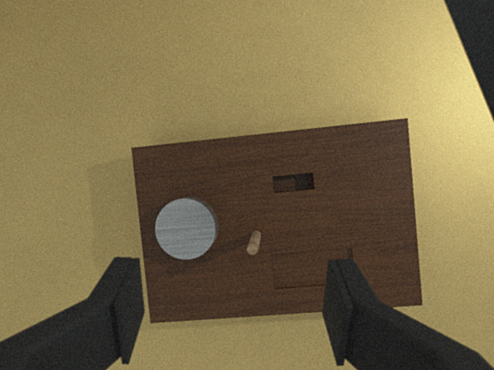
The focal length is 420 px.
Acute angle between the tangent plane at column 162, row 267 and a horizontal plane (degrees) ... 0 deg
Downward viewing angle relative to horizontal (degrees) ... 86 deg
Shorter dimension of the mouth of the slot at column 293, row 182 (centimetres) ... 1.3 centimeters
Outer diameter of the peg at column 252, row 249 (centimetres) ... 0.7 centimeters
